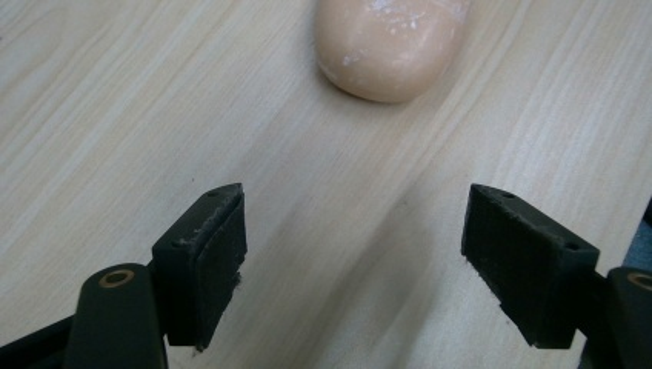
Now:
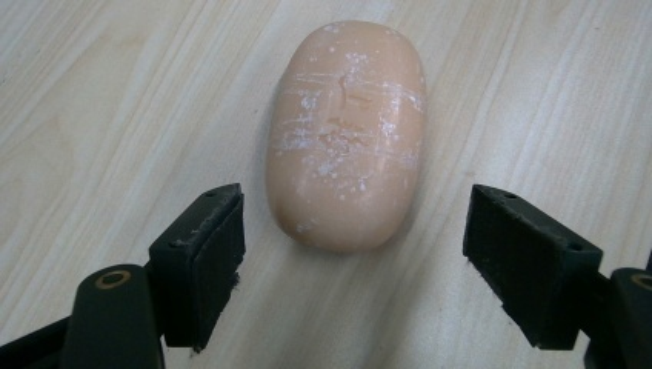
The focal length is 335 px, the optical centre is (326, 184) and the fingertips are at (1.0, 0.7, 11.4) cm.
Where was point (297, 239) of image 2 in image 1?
[340, 76]
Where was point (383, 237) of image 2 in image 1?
[426, 83]
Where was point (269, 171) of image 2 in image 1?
[321, 10]
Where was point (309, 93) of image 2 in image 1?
out of view
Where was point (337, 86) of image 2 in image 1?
out of view
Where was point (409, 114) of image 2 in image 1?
out of view
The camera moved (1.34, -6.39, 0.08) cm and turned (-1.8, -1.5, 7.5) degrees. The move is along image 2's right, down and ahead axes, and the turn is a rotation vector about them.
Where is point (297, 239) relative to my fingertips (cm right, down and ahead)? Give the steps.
Match in image 1: (340, 76)
Lens distortion: small
With the camera's turn undone = (340, 76) rotated by (1.8, 1.5, -7.5) degrees = (334, 63)
Parallax in y = 63 - 239 = -176 px
Pixels from centre = 63 - 184 = -121 px
Depth = (focal length · move down - pixels from centre · move ahead) / parallax = (335 · (-6.39) - (-121) · 0.08) / (-176) = (-2140.65 - (-9.68)) / (-176) = -2130.97 / (-176) = 12.1 cm
Right of the camera = (x - centre x) · depth / focal length = (297 - 326) · 12.1 / 335 = -1.0 cm
Down from the camera = (y - centre y) · depth / focal length = (239 - 184) · 12.1 / 335 = 2.0 cm
From the fingertips = (right, down, depth) - fingertips = (-1.0, 2.0, 12.1) - (1.0, 0.7, 11.4) = (-2.0, 1.3, 0.7) cm
Between the fingers? maybe
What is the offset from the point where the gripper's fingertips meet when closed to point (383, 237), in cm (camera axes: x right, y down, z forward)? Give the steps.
Match in image 1: (426, 83)
Lens distortion: small
With the camera's turn undone = (426, 83) rotated by (1.8, 1.5, -7.5) degrees = (422, 58)
Parallax in y = 58 - 237 = -179 px
Pixels from centre = 58 - 184 = -126 px
Depth = (focal length · move down - pixels from centre · move ahead) / parallax = (335 · (-6.39) - (-126) · 0.08) / (-179) = (-2140.65 - (-10.08)) / (-179) = -2130.57 / (-179) = 11.9 cm
Right of the camera = (x - centre x) · depth / focal length = (383 - 326) · 11.9 / 335 = 2.0 cm
Down from the camera = (y - centre y) · depth / focal length = (237 - 184) · 11.9 / 335 = 1.9 cm
From the fingertips = (right, down, depth) - fingertips = (2.0, 1.9, 11.9) - (1.0, 0.7, 11.4) = (1.0, 1.2, 0.5) cm
Between the fingers? maybe
